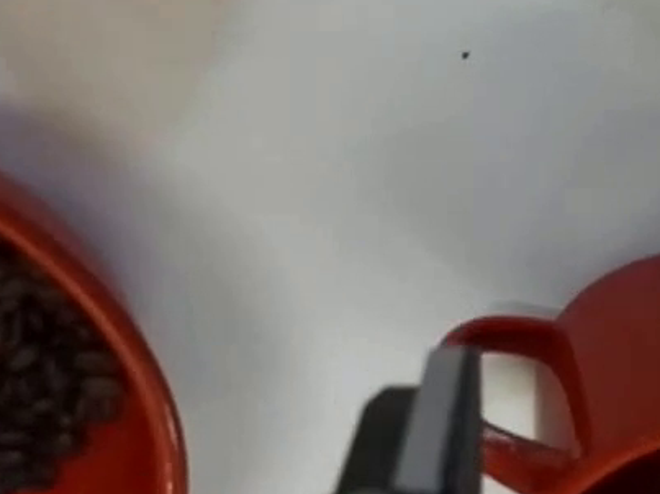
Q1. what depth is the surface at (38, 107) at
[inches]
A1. The camera is 11.9 inches from the surface at (38, 107).

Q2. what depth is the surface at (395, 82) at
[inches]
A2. The camera is 11.1 inches from the surface at (395, 82).

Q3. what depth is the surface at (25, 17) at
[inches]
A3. The camera is 11.4 inches from the surface at (25, 17).

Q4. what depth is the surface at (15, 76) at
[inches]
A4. The camera is 11.7 inches from the surface at (15, 76).

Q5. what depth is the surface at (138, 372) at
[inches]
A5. The camera is 10.5 inches from the surface at (138, 372).

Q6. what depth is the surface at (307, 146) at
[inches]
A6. The camera is 11.6 inches from the surface at (307, 146).

